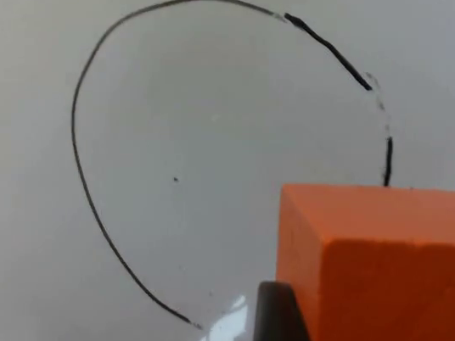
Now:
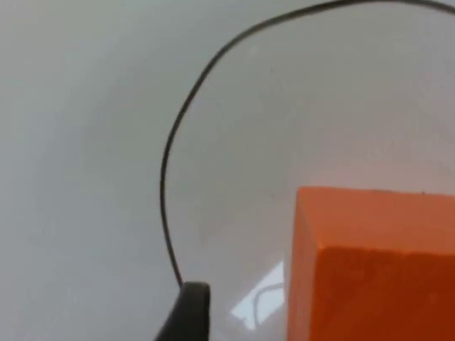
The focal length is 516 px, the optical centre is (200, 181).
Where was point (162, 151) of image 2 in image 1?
[73, 99]
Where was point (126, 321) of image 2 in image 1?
[49, 222]
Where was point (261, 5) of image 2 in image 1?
[135, 4]
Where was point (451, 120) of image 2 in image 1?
[253, 75]
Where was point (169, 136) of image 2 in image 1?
[78, 89]
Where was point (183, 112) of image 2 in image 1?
[87, 72]
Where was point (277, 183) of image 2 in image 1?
[149, 118]
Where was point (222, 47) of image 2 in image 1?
[111, 30]
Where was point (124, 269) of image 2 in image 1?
[47, 184]
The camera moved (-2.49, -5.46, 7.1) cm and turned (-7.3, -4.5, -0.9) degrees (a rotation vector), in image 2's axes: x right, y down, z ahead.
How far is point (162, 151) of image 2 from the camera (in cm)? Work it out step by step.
Same point in image 1: (73, 99)
Lens distortion: small
Corrected for the turn = (73, 99) rotated by (7.3, 4.5, 0.9) degrees = (114, 30)
Shift in y = 30 − 151 = -121 px
Pixels from centre = 30 − 181 = -151 px
Depth = (focal length × move down − pixels from centre × move ahead) ÷ shift = (516 × (-5.46) − (-151) × 7.1) ÷ (-121) = (-2817.36 − (-1072.1)) ÷ (-121) = -1745.26 ÷ (-121) = 14.4 cm
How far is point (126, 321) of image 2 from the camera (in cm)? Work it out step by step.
Same point in image 1: (49, 222)
Lens distortion: small
Corrected for the turn = (49, 222) rotated by (7.3, 4.5, 0.9) degrees = (92, 154)
Shift in y = 154 − 321 = -167 px
Pixels from centre = 154 − 181 = -27 px
Depth = (focal length × move down − pixels from centre × move ahead) ÷ shift = (516 × (-5.46) − (-27) × 7.1) ÷ (-167) = (-2817.36 − (-191.7)) ÷ (-167) = -2625.66 ÷ (-167) = 15.7 cm
